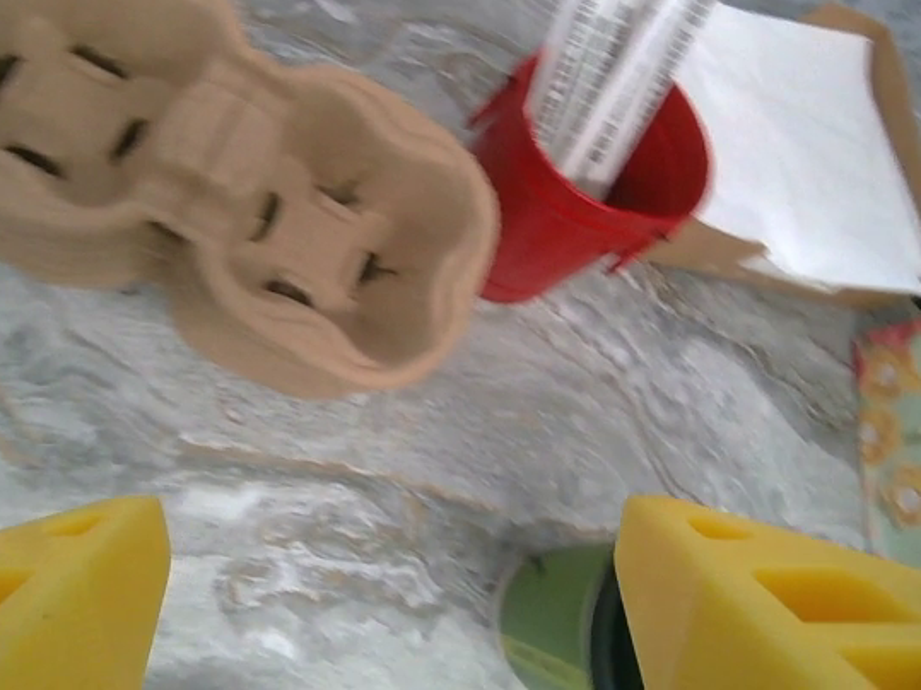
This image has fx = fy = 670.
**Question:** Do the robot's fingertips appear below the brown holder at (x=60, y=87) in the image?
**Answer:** Yes.

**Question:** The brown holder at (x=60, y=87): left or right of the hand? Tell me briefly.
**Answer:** Left, that's it.

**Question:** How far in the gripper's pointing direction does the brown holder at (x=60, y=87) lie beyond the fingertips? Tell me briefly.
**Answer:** Approx. 176 mm.

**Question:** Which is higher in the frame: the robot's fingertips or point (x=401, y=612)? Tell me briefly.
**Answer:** The robot's fingertips are higher in the frame.

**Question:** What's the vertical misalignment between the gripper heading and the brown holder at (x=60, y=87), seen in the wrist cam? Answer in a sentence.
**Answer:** Move 31 mm up.

